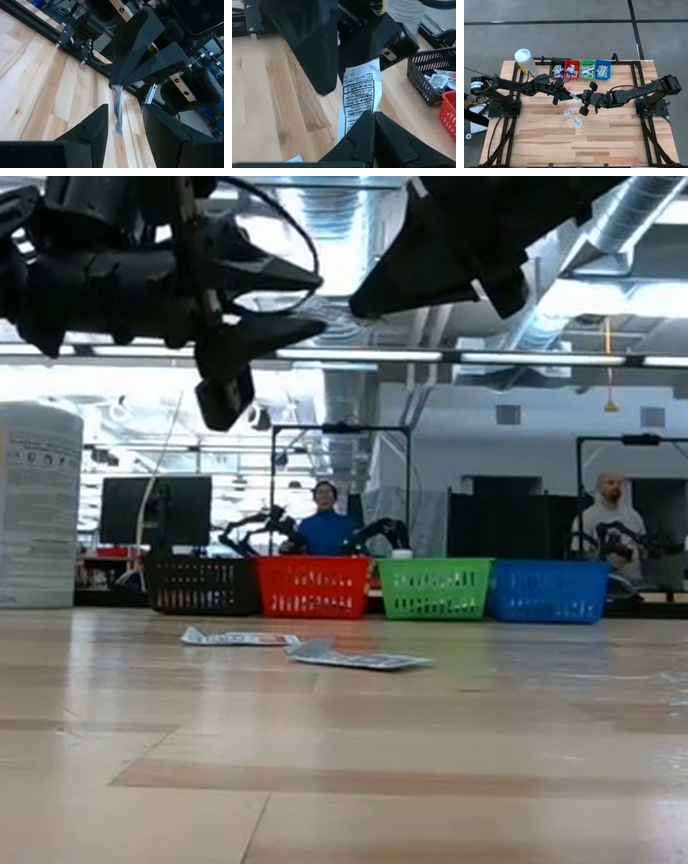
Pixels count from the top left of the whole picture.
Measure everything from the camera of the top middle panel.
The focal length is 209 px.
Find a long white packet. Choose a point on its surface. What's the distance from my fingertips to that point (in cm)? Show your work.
Where the fingertips would meet: at (374, 119), depth ≈ 10.9 cm
Long white packet: at (360, 93), depth ≈ 12.4 cm
Forward = object depth − fingertip depth = 12.4 − 10.9 = 1.5 cm
Right of the fingertips ≈ -0.7 cm
Down from the fingertips ≈ -1.3 cm
Distance = √(forward² + right² + down²) = √(1.5² + (-0.7)² + (-1.3)²) = 2.1 cm
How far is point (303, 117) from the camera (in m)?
0.347
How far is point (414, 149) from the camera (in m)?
0.066
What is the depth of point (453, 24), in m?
2.506
